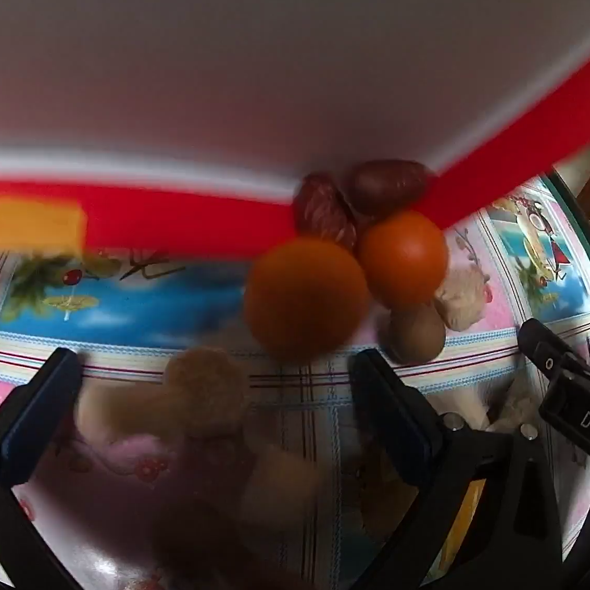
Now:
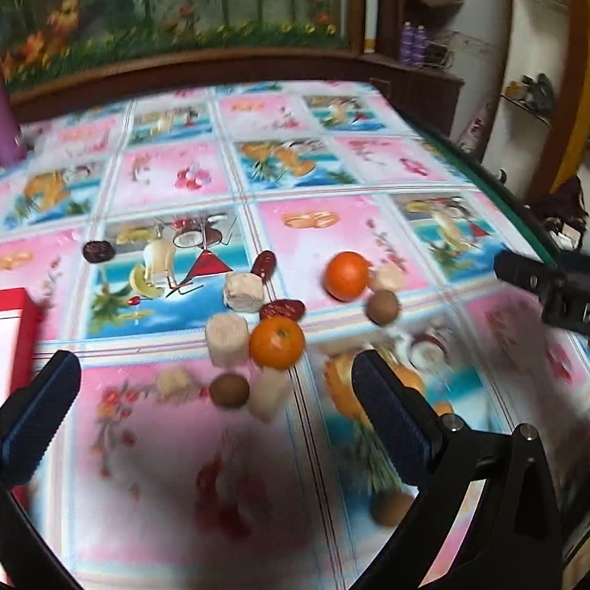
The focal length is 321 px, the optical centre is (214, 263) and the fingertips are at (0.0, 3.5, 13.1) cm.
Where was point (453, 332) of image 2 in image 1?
[530, 402]
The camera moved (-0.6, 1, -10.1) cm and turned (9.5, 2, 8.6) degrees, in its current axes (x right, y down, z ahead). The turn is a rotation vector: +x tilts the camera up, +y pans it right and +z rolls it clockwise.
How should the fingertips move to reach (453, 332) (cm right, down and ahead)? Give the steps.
Same point in image 1: (530, 402)
Lens distortion: too large to triangulate
Depth ≈ 18.4 cm
Right of the camera ≈ 17.6 cm
Down from the camera ≈ 5.1 cm
From the fingertips = (right, down, depth) - fingertips = (17.6, 5.1, 18.4) - (0.0, 3.5, 13.1) = (17.6, 1.6, 5.3) cm
Is that point where the fingertips would close? no
